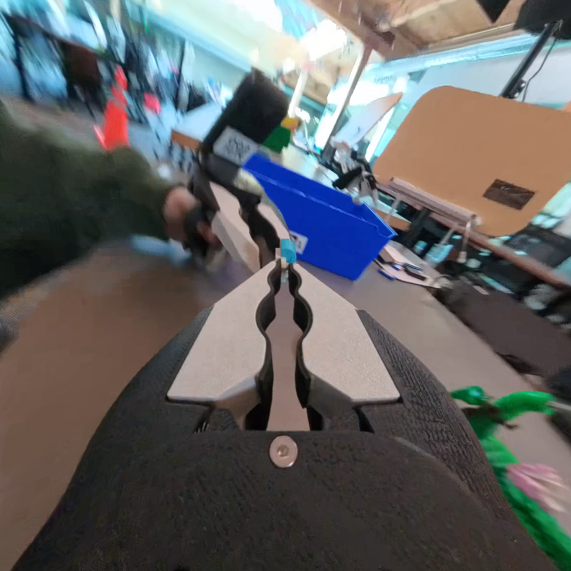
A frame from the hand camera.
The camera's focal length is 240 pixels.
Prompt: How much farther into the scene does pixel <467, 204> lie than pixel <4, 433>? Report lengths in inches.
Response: 14.8 in

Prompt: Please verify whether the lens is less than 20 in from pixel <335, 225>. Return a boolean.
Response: True

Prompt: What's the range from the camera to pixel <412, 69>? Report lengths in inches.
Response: 175.1 in

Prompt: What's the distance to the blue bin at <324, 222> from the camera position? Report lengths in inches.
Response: 14.4 in

